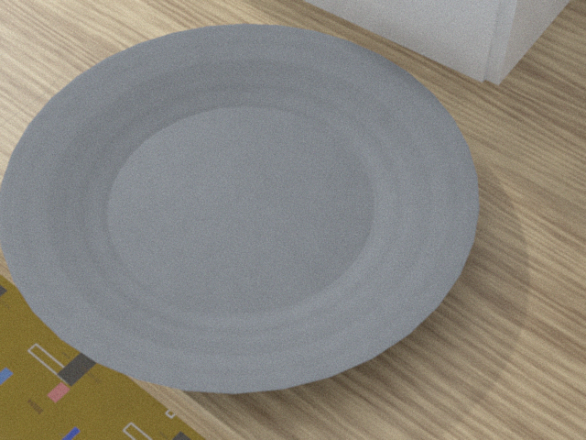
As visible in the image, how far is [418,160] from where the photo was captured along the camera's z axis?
503 mm

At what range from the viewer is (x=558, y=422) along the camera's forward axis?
1.388ft

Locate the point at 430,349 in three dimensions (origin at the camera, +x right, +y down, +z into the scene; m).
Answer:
(0.065, 0.061, 0.447)

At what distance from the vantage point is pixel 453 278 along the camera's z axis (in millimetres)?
446

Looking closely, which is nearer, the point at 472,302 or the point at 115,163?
the point at 472,302

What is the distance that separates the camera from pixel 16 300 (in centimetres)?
126.0

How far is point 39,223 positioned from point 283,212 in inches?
4.86

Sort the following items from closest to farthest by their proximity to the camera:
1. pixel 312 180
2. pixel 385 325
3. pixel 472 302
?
pixel 385 325
pixel 472 302
pixel 312 180

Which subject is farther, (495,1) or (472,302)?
(495,1)

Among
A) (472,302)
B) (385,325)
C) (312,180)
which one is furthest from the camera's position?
(312,180)

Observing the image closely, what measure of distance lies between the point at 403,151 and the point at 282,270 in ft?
0.321

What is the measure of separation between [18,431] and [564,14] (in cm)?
83.5

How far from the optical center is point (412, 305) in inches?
17.29

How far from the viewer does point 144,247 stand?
0.479 meters

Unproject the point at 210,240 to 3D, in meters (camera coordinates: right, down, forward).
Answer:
(-0.042, 0.010, 0.482)

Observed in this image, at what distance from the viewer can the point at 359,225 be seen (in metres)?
0.488

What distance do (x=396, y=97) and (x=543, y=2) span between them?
0.360 ft

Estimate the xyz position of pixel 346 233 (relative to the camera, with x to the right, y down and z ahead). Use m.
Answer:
(0.027, 0.007, 0.484)

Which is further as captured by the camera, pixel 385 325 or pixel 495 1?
pixel 495 1

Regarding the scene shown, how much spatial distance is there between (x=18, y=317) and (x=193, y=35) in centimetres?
78.8

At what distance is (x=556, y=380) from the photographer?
1.430ft

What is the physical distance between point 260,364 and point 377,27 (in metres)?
0.251

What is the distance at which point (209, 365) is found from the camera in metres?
0.423
